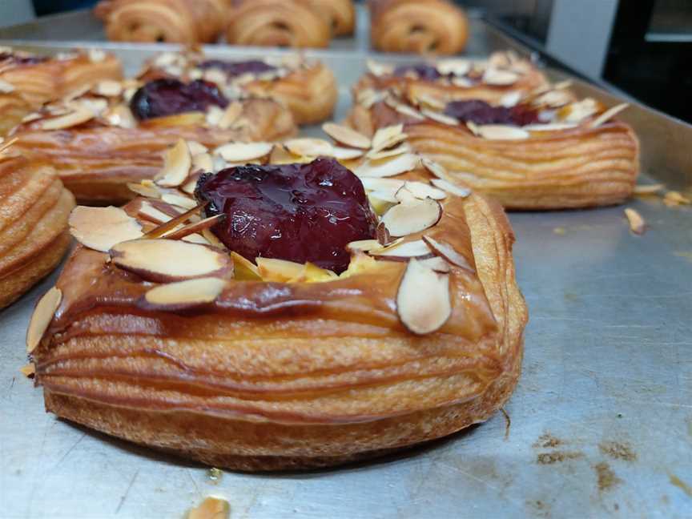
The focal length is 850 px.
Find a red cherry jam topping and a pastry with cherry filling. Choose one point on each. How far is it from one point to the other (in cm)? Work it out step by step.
Red cherry jam topping: pixel (290, 211), depth: about 16.7 cm
Pastry with cherry filling: pixel (283, 308), depth: about 14.5 cm
Difference in the image plane: about 1.8 cm
Depth difference = 16.7 - 14.5 = 2.2 cm
Distance = sqrt(difference in the image plane^2 + depth difference^2) = sqrt(1.8^2 + 2.2^2) = 2.8 cm
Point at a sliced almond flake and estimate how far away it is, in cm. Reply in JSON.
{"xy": [169, 259], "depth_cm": 15.2}
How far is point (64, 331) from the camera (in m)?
0.154
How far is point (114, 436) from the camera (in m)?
0.160
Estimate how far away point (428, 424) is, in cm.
15.4
